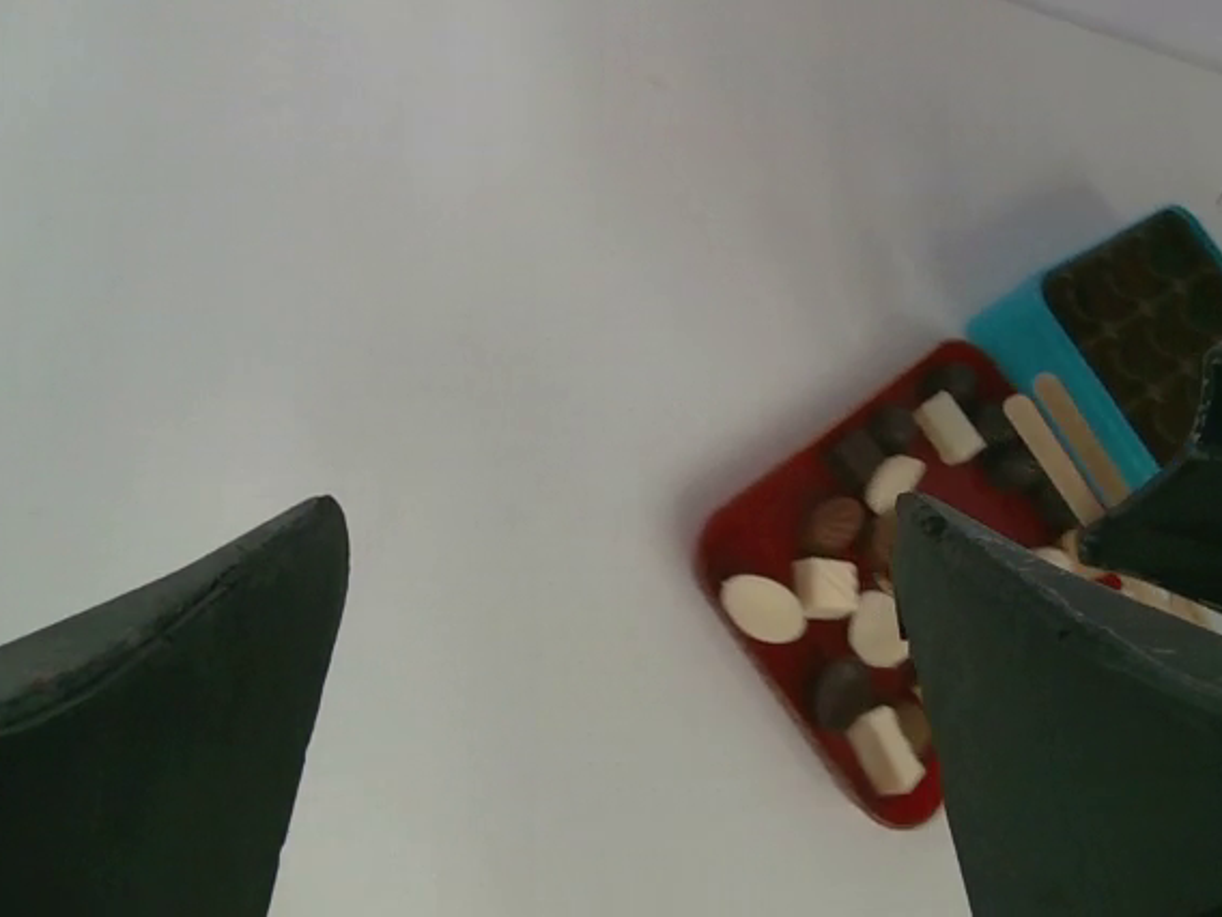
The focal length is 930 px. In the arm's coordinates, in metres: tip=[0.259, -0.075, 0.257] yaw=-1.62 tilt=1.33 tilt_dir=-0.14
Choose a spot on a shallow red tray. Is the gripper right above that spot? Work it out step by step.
Shallow red tray: pixel (751, 530)
Going straight down, the gripper lands at: (394, 698)
Offset right in the picture: about 0.159 m
Offset up in the picture: about 0.084 m
Picture right, in the arm's axes = (cos(yaw), sin(yaw)) = (cos(-1.62), sin(-1.62)) = (-0.049, -0.999)
Picture up, in the arm's axes = (-sin(yaw), cos(yaw)) = (0.999, -0.049)
Move = offset right * picture right + offset up * picture up = 0.159 * (-0.049, -0.999) + 0.084 * (0.999, -0.049) = (0.076, -0.163) m
Goal = tip + move = (0.259, -0.075) + (0.076, -0.163) = (0.335, -0.238) m
Length of the move = sqrt(0.076^2 + (-0.163)^2) = 0.180 m
Lined up (within 0.02 m)? 0.180 >= 0.02, so no
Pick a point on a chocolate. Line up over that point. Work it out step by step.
Chocolate: pixel (833, 524)
Going straight down, the gripper lands at: (394, 698)
Offset right in the picture: about 0.197 m
Offset up in the picture: about 0.087 m
Picture right, in the arm's axes = (cos(yaw), sin(yaw)) = (cos(-1.62), sin(-1.62)) = (-0.049, -0.999)
Picture up, in the arm's axes = (-sin(yaw), cos(yaw)) = (0.999, -0.049)
Move = offset right * picture right + offset up * picture up = 0.197 * (-0.049, -0.999) + 0.087 * (0.999, -0.049) = (0.077, -0.201) m
Goal = tip + move = (0.259, -0.075) + (0.077, -0.201) = (0.336, -0.276) m
Length of the move = sqrt(0.077^2 + (-0.201)^2) = 0.215 m
Lined up before the move (within 0.02 m)? 0.215 >= 0.02, so no
